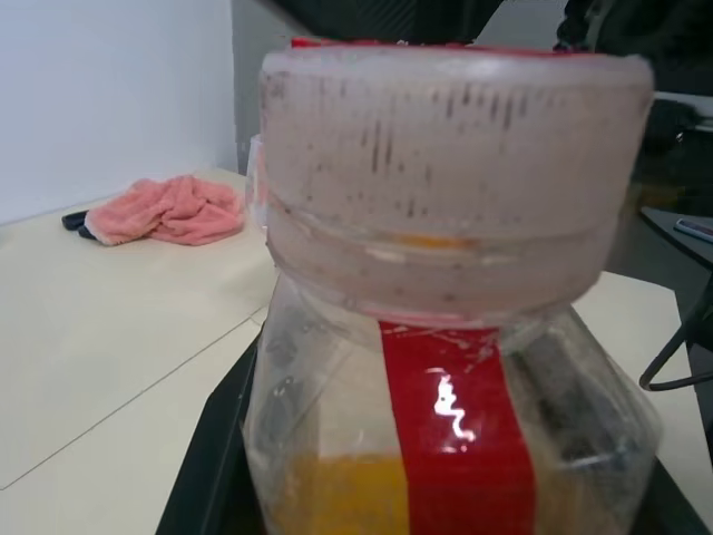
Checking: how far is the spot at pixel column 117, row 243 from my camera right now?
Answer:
Maybe 53.5 cm.
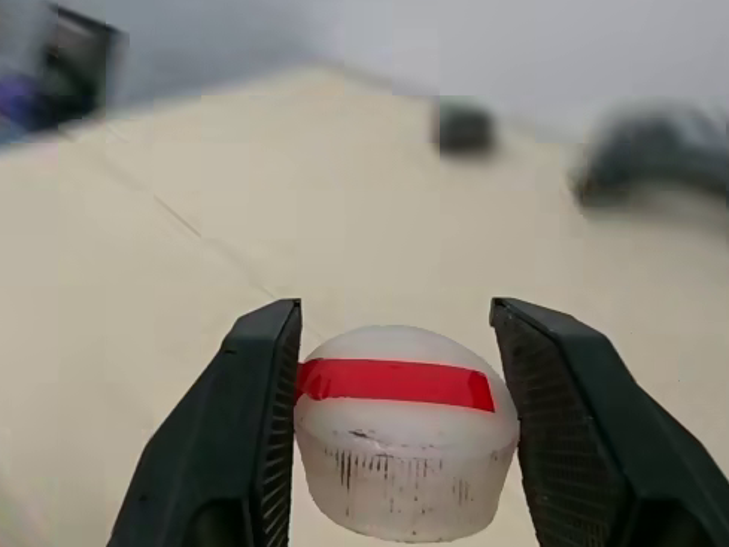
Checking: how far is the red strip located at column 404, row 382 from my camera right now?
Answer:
Maybe 8.1 cm.
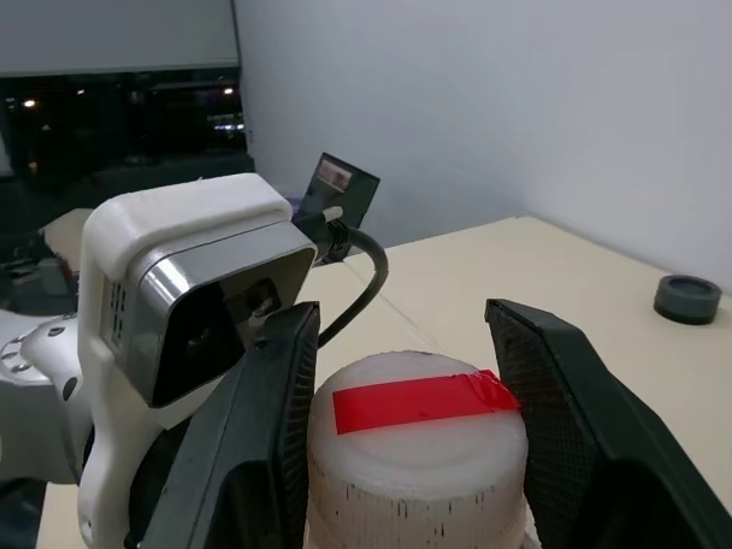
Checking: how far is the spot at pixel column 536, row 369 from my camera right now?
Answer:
Maybe 8.0 cm.
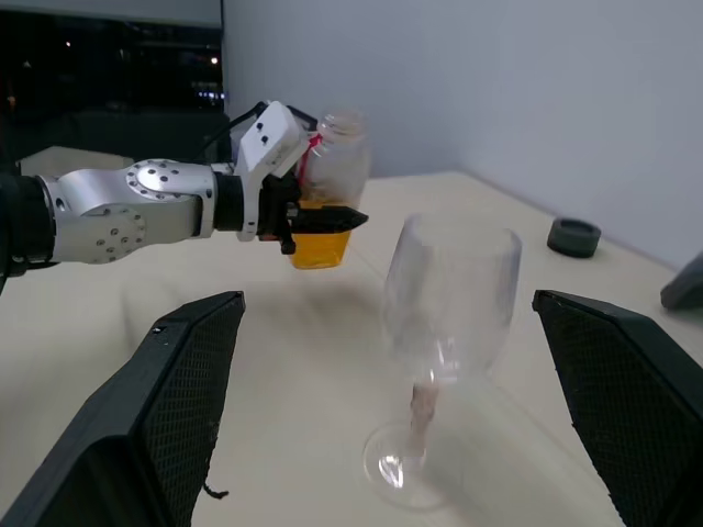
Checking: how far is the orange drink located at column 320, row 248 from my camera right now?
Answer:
Maybe 39.8 cm.
